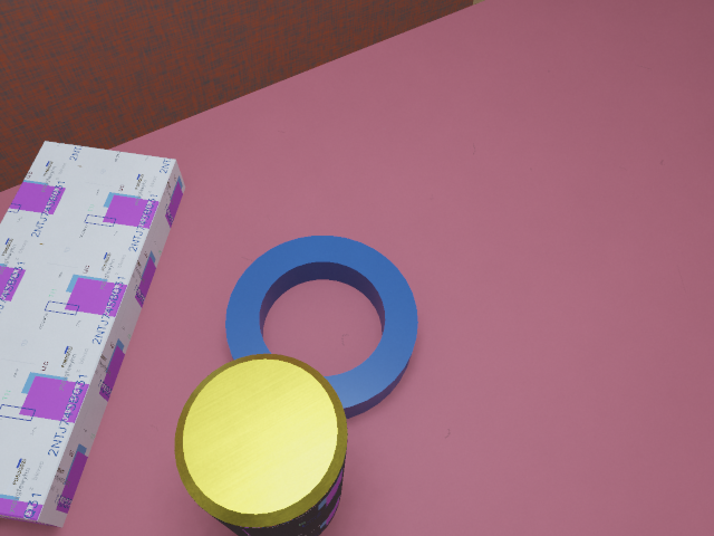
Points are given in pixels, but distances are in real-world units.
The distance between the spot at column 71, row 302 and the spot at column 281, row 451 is 0.192 meters.
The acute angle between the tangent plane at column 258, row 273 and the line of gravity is 90 deg.
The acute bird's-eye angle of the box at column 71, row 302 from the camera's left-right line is 82 deg.
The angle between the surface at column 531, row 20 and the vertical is 90 deg.
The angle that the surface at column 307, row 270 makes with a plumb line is 0 deg.
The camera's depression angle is 60 deg.
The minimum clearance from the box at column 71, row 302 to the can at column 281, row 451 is 0.078 meters.
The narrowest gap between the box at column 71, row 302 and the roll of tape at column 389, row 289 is 0.060 meters.
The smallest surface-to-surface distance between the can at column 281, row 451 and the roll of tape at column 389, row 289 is 0.005 meters.
